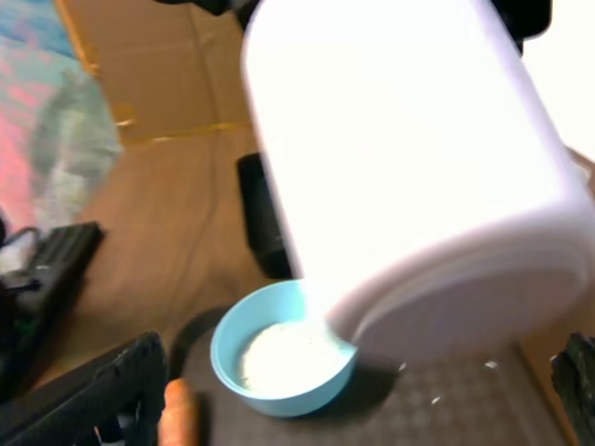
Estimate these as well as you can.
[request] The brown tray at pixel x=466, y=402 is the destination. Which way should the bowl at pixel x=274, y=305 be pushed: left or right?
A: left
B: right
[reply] B: right
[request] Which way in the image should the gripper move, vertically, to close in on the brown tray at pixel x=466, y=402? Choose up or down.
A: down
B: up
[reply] A: down
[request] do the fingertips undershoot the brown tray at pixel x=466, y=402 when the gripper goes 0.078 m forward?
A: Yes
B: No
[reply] A: Yes
